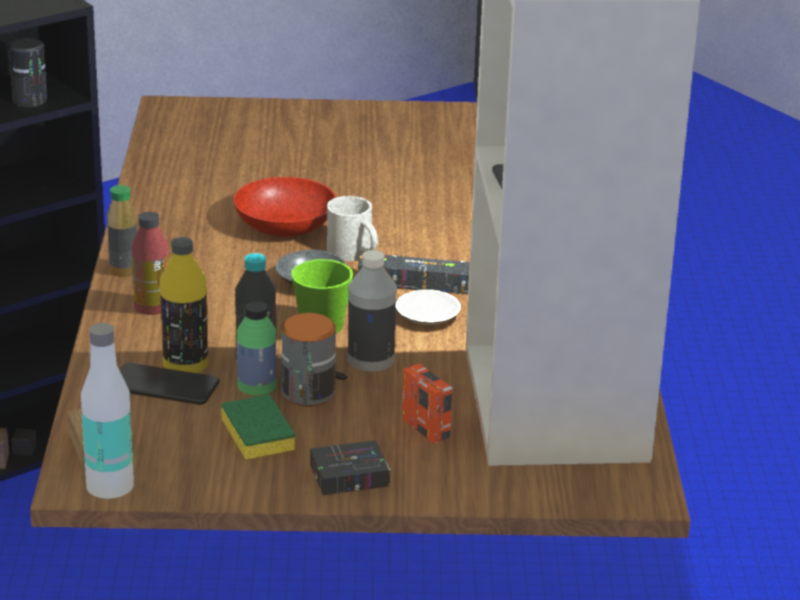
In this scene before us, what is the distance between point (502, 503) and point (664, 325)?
1.006 ft

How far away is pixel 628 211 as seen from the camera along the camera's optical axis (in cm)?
244.1

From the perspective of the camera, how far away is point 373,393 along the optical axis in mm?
2759

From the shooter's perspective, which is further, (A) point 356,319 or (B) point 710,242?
(B) point 710,242

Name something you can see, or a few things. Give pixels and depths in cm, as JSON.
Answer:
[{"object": "box", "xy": [349, 467], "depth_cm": 254.8}, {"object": "cup", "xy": [322, 289], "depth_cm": 283.9}]

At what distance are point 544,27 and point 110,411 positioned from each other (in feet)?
2.33

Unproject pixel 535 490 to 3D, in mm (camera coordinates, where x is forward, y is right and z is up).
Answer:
(2562, 175, -246)

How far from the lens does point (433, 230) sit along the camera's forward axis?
10.496 feet

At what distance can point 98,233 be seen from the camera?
4048 millimetres

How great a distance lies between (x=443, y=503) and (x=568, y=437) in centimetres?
19.5

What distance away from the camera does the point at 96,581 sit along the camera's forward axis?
12.699 feet

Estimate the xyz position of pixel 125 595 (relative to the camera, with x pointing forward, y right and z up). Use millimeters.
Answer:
(3835, -530, -571)

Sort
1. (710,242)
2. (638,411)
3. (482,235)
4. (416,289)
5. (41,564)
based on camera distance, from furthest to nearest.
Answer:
(710,242)
(41,564)
(416,289)
(482,235)
(638,411)

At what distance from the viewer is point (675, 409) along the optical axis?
14.696 feet

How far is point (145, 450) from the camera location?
8.593ft

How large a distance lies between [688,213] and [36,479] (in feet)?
6.68

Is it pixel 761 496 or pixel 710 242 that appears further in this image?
pixel 710 242

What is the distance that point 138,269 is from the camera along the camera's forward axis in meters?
2.90
